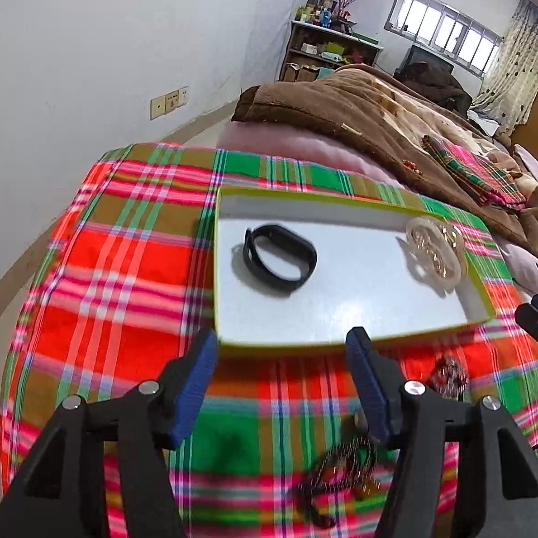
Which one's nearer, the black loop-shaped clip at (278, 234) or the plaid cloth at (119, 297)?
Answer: plaid cloth
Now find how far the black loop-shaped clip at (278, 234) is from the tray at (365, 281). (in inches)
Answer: 3.7
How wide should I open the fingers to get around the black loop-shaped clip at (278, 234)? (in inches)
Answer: 2.6
